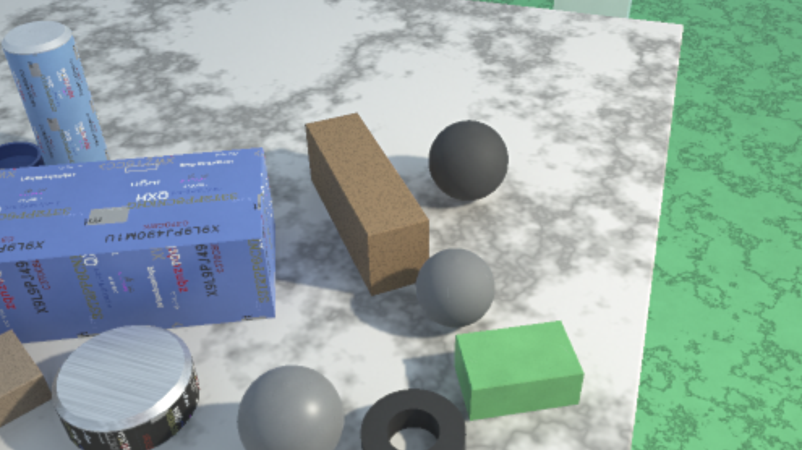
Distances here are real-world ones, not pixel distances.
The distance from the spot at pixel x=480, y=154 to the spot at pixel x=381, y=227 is 120 mm.
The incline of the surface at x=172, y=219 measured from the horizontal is 0°.
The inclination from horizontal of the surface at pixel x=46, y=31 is 0°.
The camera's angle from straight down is 50°.
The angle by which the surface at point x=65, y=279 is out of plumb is 0°.
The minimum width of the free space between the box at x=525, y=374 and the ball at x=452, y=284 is 19 mm.
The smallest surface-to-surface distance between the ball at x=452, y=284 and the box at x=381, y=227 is 14 mm.
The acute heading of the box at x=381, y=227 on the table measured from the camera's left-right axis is 69°.
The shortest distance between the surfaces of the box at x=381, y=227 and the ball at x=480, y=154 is 39 mm.
